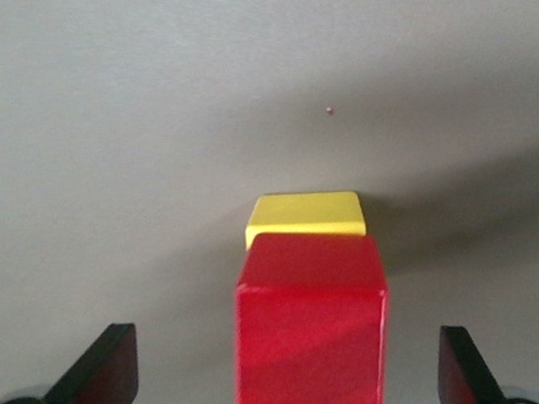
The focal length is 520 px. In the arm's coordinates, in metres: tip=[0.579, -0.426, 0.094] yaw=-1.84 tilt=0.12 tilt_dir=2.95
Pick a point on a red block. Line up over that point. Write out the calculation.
Red block: pixel (313, 330)
Going straight down, the gripper lands at: (290, 334)
Error right in the picture ≈ 0.008 m
Error up in the picture ≈ 0.002 m
Picture right, in the arm's axes = (cos(yaw), sin(yaw)) = (cos(-1.84), sin(-1.84)) = (-0.266, -0.964)
Picture up, in the arm's axes = (-sin(yaw), cos(yaw)) = (0.964, -0.266)
Move = error right · picture right + error up · picture up = 0.008 · (-0.266, -0.964) + 0.002 · (0.964, -0.266) = (0.000, -0.008) m
Target = tip + move = (0.579, -0.426) + (0.000, -0.008) = (0.579, -0.434) m
Distance to move = √(0.000² + (-0.008)²) = 0.008 m
Lined up before the move (within 0.02 m)? 0.008 < 0.02, so yes
